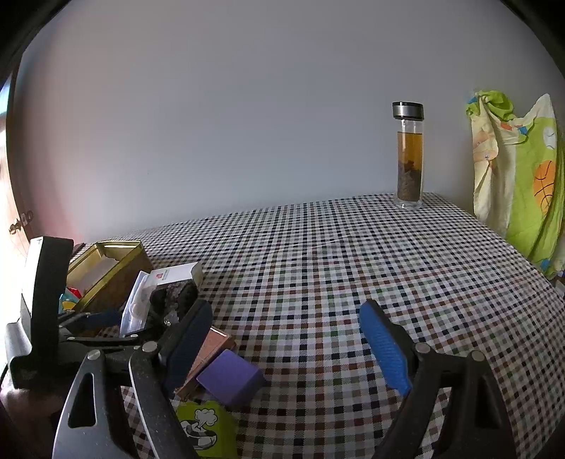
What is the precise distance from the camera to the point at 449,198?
44.9 cm

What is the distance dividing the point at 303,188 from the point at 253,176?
4.38 inches

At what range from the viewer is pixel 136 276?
0.884 ft

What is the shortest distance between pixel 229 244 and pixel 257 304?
6.19 inches

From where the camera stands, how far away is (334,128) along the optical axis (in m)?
0.40

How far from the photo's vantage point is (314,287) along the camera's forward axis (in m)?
0.23

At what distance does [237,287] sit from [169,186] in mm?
354

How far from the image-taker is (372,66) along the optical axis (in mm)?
320

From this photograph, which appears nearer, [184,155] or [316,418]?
[316,418]

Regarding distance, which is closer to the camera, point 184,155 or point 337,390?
point 337,390

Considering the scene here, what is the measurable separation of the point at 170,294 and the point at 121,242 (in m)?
0.21

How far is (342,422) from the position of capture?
0.345ft

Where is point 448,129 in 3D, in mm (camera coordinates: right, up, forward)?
(407, 282, 368)

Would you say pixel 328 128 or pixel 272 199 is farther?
pixel 272 199

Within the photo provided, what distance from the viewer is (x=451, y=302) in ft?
0.56

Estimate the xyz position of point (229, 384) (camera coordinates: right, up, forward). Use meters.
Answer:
(-0.040, -0.100, 0.126)

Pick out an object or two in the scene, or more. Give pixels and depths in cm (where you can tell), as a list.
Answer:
- brown slab (211, 346): 15.9 cm
- green card (204, 424)
- purple block (230, 378): 13.1 cm

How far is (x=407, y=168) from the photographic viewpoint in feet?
1.16
